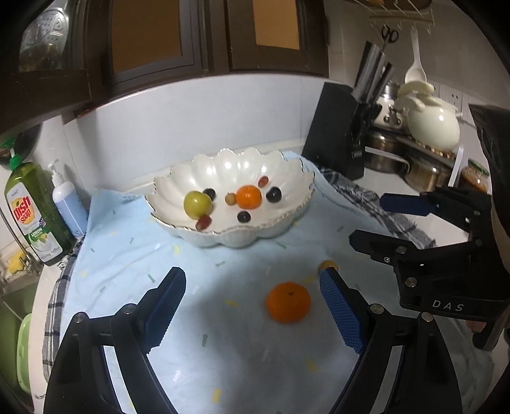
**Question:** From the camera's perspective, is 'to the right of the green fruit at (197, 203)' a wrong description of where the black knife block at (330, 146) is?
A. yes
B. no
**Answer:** B

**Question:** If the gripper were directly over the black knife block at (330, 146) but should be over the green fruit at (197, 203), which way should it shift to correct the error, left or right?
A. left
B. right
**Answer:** A

